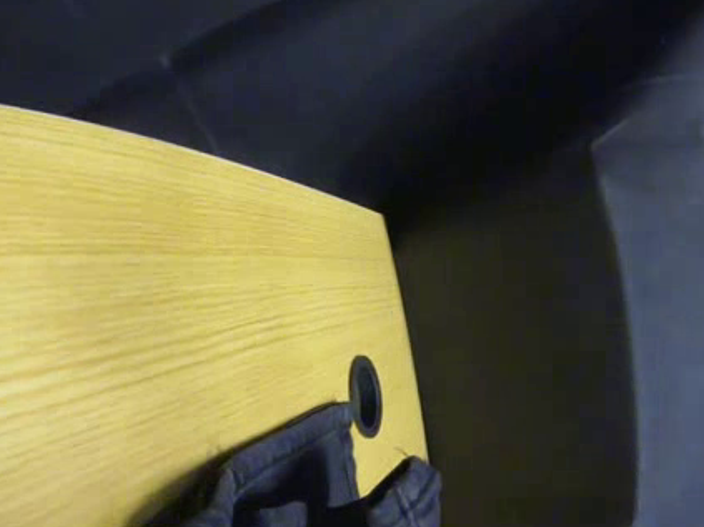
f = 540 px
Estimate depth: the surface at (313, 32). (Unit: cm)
Approximately 51.1 cm.
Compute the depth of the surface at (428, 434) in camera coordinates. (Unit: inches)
Somewhere near 19.9 in.
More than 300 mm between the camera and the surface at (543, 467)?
yep
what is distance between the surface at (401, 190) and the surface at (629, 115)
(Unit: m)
Looks like 0.245 m.
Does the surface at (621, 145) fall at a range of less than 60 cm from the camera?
yep
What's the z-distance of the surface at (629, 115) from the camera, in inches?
Approximately 16.5 in.
